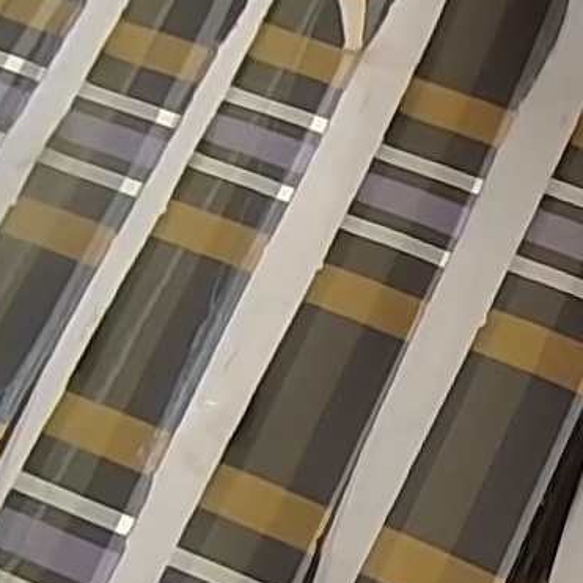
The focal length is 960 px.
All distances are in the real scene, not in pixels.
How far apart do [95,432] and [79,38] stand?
5.29 inches

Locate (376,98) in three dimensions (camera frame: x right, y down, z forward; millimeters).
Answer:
(28, -62, 312)

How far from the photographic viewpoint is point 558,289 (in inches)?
10.32

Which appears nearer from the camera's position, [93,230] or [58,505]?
[58,505]

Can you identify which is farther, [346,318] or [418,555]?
[346,318]

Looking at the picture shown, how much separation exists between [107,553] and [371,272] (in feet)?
0.361

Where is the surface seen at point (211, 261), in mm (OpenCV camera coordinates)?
(-23, -9, 299)

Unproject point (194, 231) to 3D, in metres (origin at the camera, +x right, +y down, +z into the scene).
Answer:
(-0.029, -0.018, 0.304)

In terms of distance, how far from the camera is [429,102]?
1.013 feet

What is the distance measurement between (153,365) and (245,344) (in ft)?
0.091

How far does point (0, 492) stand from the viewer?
28.1cm

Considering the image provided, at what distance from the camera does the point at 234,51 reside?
326mm

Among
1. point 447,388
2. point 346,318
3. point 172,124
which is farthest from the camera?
point 172,124

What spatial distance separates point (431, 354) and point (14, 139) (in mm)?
152

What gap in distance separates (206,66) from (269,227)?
62 millimetres

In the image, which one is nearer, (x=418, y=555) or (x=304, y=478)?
(x=418, y=555)

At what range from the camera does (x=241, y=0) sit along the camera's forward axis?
0.332 meters

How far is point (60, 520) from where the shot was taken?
276 mm

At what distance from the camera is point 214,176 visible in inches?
12.20

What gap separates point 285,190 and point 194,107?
0.141ft

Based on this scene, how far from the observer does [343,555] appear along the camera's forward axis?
0.829ft

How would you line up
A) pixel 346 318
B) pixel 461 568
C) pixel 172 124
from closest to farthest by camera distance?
pixel 461 568
pixel 346 318
pixel 172 124

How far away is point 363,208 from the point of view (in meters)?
0.299
